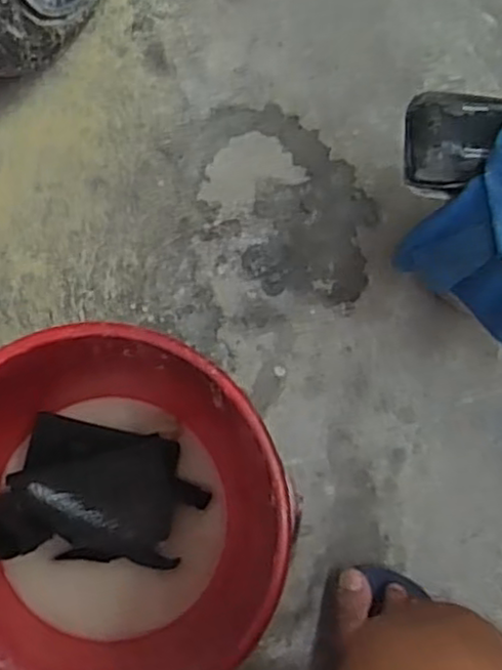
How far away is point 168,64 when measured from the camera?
87.7 cm

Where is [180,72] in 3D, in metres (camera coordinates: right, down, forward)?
(-0.091, -0.332, 0.876)

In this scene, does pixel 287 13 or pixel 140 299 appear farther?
pixel 287 13

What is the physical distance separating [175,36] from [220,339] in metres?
0.403

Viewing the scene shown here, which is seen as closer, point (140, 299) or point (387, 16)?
point (140, 299)

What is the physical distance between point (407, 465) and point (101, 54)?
0.607 m

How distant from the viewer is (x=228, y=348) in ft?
2.583

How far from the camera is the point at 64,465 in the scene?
2.079ft

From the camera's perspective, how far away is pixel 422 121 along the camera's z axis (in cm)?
65.7

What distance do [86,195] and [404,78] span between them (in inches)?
17.15

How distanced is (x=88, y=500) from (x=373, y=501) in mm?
301

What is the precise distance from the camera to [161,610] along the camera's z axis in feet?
2.138

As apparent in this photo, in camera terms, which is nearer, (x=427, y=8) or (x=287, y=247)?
(x=287, y=247)

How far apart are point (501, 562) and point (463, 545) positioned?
0.130ft

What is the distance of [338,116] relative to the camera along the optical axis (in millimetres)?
887

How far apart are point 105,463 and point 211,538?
0.399 ft

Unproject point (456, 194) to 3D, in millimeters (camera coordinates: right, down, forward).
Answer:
(179, -128, 662)

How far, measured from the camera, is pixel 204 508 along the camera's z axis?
0.675m

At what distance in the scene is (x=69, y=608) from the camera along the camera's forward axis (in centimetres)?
63.6

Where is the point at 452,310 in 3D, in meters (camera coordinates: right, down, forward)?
(0.217, -0.029, 0.825)

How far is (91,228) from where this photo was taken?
2.636 ft
